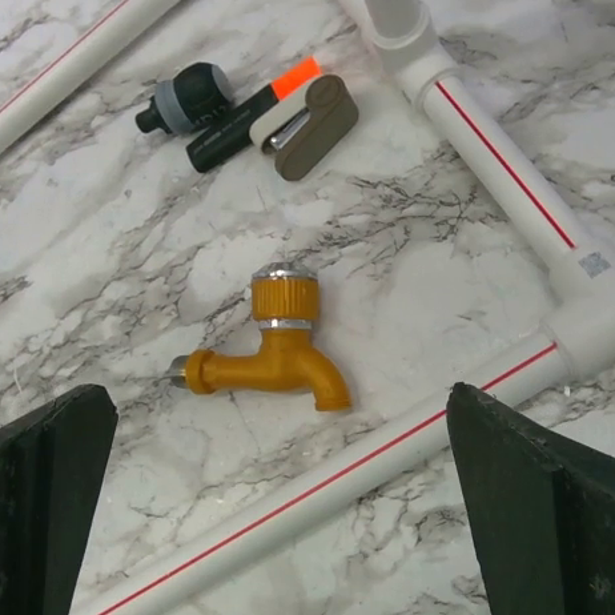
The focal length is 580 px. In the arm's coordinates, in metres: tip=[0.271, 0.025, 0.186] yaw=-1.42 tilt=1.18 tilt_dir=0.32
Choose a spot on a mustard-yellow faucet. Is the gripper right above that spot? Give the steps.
Mustard-yellow faucet: at (270, 360)
Spot straight below the gripper: (405, 437)
Gap right in the image ≈ -0.073 m
Gap up in the image ≈ 0.044 m
Image right, in the arm's axes = (cos(yaw), sin(yaw)) = (cos(-1.42), sin(-1.42)) = (0.150, -0.989)
Image up, in the arm's axes = (-sin(yaw), cos(yaw)) = (0.989, 0.150)
Move = gap right × image right + gap up × image up = -0.073 × (0.150, -0.989) + 0.044 × (0.989, 0.150) = (0.033, 0.079) m
Goal = tip + move = (0.271, 0.025) + (0.033, 0.079) = (0.304, 0.104) m
Distance to move = √(0.033² + 0.079²) = 0.086 m
Lined up (within 0.02 m)? 0.086 ≥ 0.02, so no
